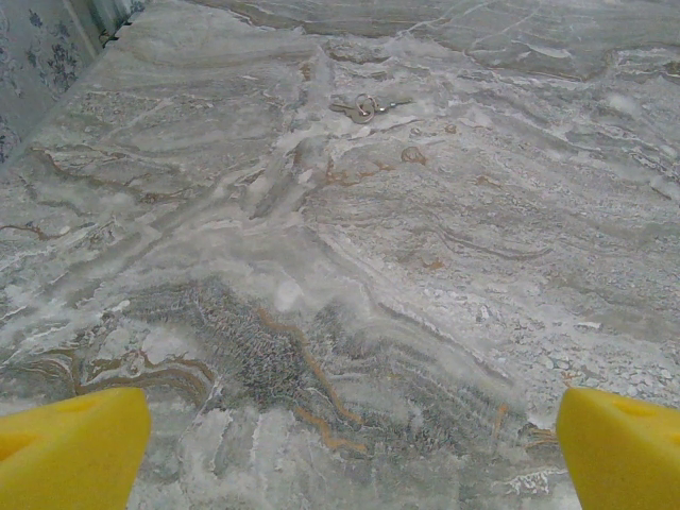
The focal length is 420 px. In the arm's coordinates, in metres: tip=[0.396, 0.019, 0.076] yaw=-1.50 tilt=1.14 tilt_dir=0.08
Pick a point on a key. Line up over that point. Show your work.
Key: at (361, 106)
Spot straight below the gripper: (356, 473)
Offset right in the picture ≈ 0.006 m
Offset up in the picture ≈ 0.209 m
Picture right, in the arm's axes = (cos(yaw), sin(yaw)) = (cos(-1.50), sin(-1.50)) = (0.071, -0.997)
Picture up, in the arm's axes = (-sin(yaw), cos(yaw)) = (0.997, 0.071)
Move = offset right · picture right + offset up · picture up = 0.006 · (0.071, -0.997) + 0.209 · (0.997, 0.071) = (0.209, 0.009) m
Goal = tip + move = (0.396, 0.019) + (0.209, 0.009) = (0.605, 0.028) m
Length of the move = √(0.209² + 0.009²) = 0.209 m
Lined up before moving (within 0.02 m)? 0.209 ≥ 0.02, so no
